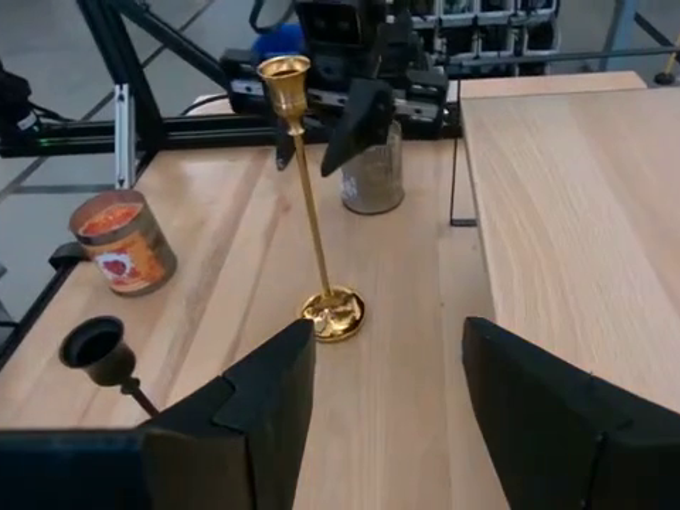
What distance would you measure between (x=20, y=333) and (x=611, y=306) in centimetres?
53.4

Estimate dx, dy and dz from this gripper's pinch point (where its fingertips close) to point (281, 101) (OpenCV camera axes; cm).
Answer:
(-4.8, -11.4, 17.4)

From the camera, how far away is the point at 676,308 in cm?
23.2

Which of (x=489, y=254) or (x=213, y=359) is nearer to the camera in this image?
(x=489, y=254)

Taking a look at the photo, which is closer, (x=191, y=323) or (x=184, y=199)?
(x=191, y=323)

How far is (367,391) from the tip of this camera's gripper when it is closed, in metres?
0.29

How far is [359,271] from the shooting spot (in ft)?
1.57

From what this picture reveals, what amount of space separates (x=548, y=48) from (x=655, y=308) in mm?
2146

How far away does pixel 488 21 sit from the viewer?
6.538 feet

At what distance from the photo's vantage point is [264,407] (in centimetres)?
6.4

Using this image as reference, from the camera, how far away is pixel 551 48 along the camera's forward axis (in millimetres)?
2003

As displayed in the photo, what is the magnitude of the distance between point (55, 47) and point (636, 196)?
397.7 centimetres

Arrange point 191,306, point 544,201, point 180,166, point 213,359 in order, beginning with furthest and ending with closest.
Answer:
point 180,166
point 191,306
point 213,359
point 544,201

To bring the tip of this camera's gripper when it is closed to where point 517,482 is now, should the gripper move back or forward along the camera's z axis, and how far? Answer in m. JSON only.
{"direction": "back", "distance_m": 0.030}

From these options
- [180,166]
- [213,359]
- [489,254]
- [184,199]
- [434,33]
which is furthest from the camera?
[434,33]

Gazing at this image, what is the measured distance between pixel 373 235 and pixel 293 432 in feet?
1.45

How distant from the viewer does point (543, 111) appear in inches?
15.18

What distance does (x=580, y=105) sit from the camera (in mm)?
386

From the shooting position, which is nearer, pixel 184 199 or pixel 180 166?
pixel 184 199

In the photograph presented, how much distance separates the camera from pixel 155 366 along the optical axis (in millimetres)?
425

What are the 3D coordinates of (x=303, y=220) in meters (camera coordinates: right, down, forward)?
(-0.044, -0.042, 0.554)

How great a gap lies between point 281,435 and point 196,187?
0.60m

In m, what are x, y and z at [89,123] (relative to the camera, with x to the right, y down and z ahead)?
(-0.419, -0.219, 0.765)

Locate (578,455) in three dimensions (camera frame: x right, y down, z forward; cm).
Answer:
(3.3, 2.7, 6.2)

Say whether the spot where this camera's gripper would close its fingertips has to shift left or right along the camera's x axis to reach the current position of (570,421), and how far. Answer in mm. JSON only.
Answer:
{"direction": "right", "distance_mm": 21}

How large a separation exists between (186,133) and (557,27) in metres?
1.92

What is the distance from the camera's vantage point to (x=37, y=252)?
60.9 cm
